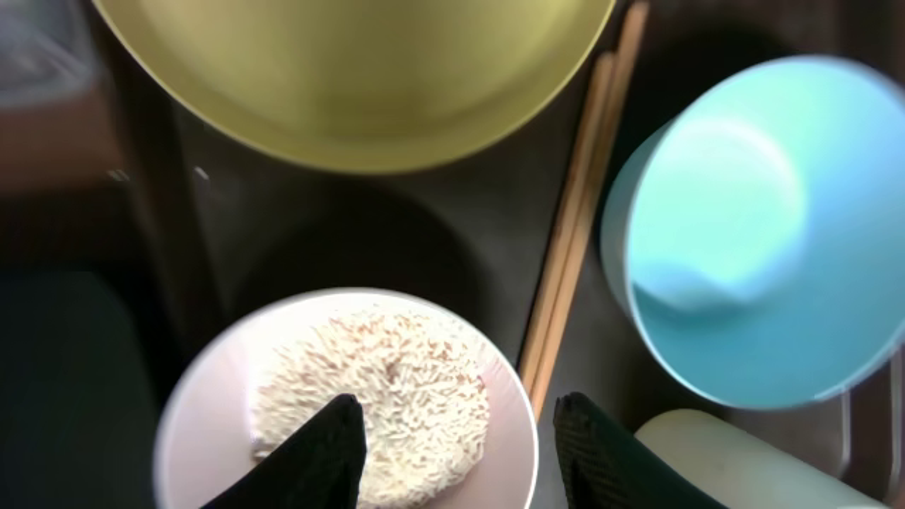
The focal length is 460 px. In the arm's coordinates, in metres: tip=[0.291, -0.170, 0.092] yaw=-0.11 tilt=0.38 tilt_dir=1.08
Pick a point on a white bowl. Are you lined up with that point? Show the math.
White bowl: at (187, 472)
Going straight down, the gripper lands at: (423, 321)
Gap right in the picture ~ -0.080 m
Gap up in the picture ~ -0.046 m
Picture right, in the arm's axes = (cos(yaw), sin(yaw)) = (cos(-0.11), sin(-0.11)) = (0.994, -0.110)
Picture up, in the arm's axes = (-sin(yaw), cos(yaw)) = (0.110, 0.994)
Move = gap right * picture right + gap up * picture up = -0.080 * (0.994, -0.110) + (-0.046) * (0.110, 0.994) = (-0.085, -0.037) m
Target = tip + move = (0.291, -0.170) + (-0.085, -0.037) = (0.206, -0.207) m
Length of the move = sqrt((-0.085)**2 + (-0.037)**2) = 0.093 m
Lined up (within 0.02 m)? 0.093 >= 0.02, so no
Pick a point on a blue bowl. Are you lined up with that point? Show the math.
Blue bowl: at (752, 225)
Going straight down, the gripper lands at: (423, 321)
Gap right in the picture ~ 0.145 m
Gap up in the picture ~ 0.037 m
Picture right, in the arm's axes = (cos(yaw), sin(yaw)) = (cos(-0.11), sin(-0.11)) = (0.994, -0.110)
Picture up, in the arm's axes = (-sin(yaw), cos(yaw)) = (0.110, 0.994)
Move = gap right * picture right + gap up * picture up = 0.145 * (0.994, -0.110) + 0.037 * (0.110, 0.994) = (0.148, 0.021) m
Target = tip + move = (0.291, -0.170) + (0.148, 0.021) = (0.439, -0.149) m
Length of the move = sqrt(0.148**2 + 0.021**2) = 0.149 m
Lined up (within 0.02 m)? 0.149 >= 0.02, so no
